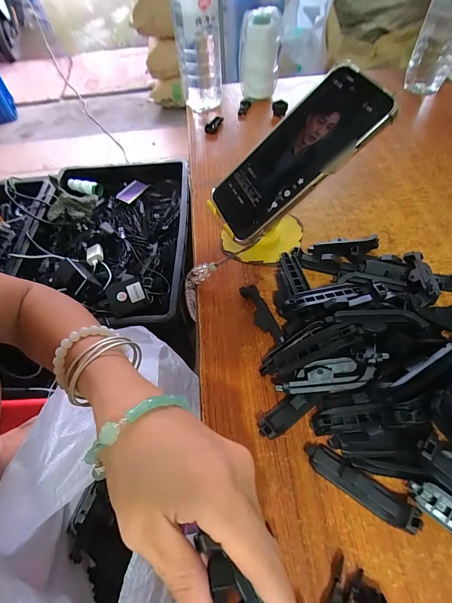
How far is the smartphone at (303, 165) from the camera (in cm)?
27.9
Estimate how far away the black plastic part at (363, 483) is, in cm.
20.9
